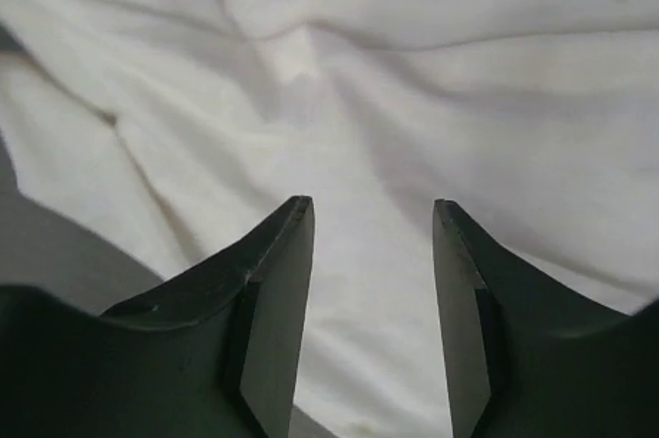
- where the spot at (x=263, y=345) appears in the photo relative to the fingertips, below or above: below
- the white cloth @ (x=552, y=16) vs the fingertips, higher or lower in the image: higher
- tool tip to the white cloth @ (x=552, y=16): 14.1 centimetres
